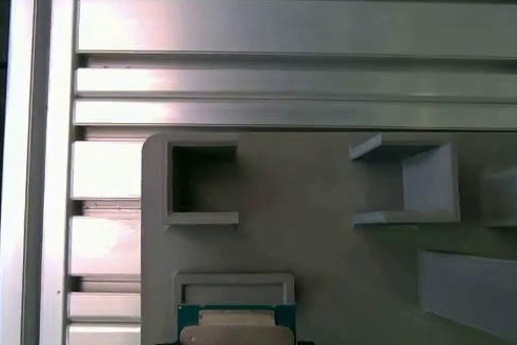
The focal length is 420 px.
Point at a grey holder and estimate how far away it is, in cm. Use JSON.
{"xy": [427, 160], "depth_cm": 19.2}
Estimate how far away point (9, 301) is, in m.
0.217
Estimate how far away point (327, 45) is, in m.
0.227
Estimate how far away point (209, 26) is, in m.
0.228
